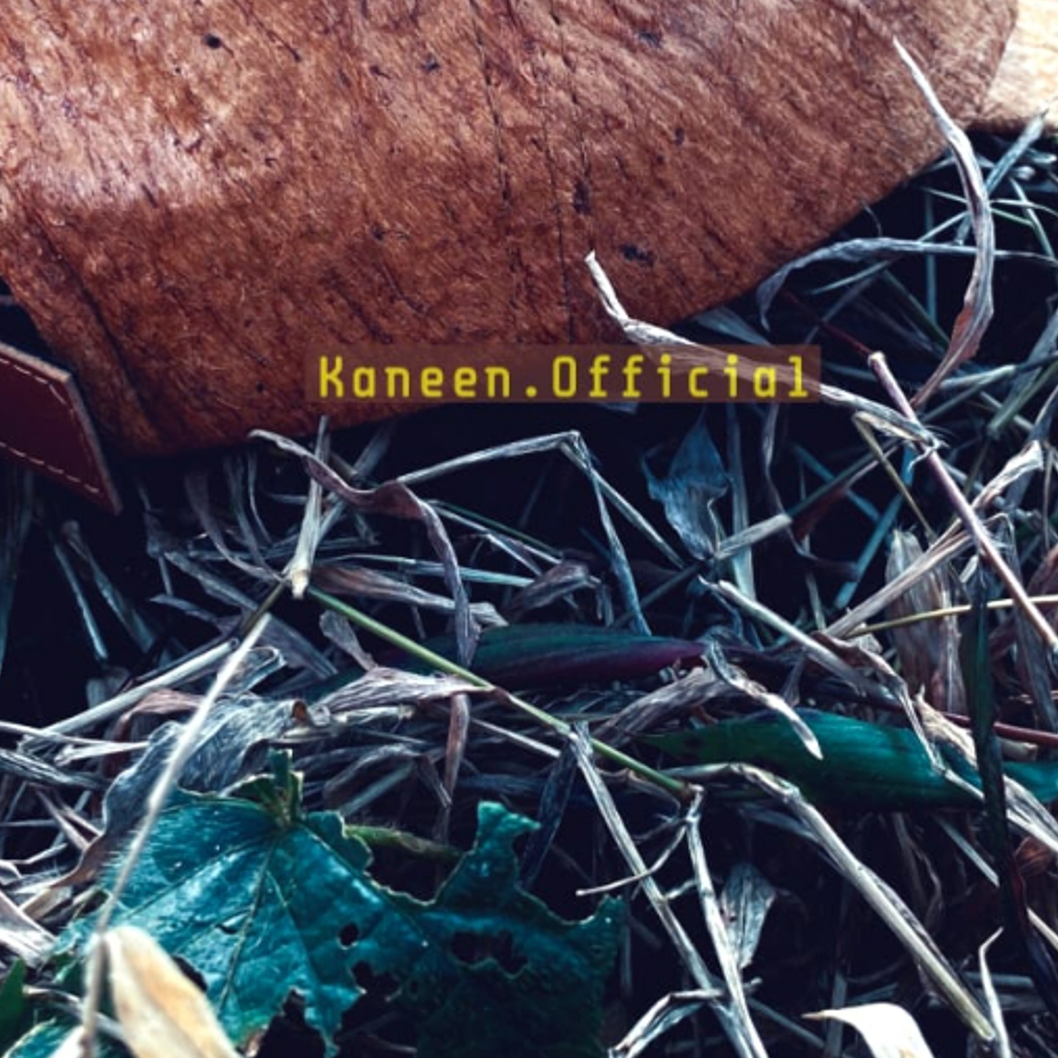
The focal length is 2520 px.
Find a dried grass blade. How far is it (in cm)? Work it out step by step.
Position in the image: (983, 238)
Endpoints: (898, 42), (967, 359)
Apparent size = √((967 − 898)² + (359 − 42)²) = 324 px
True size ≈ 4.6 cm
Depth = focal length × true size / apparent size = 2520 × 4.6 / 324 = 35.8 cm
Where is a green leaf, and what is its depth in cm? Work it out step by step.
Position in the image: (359, 931)
Endpoints: (145, 850), (599, 1034)
Apparent size = √((599 − 145)² + (1034 − 850)²) = 490 px
True size ≈ 6.2 cm
Depth = focal length × true size / apparent size = 2520 × 6.2 / 490 = 31.9 cm
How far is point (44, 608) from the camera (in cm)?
39.0
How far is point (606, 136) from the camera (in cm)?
35.7
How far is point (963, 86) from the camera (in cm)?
39.2
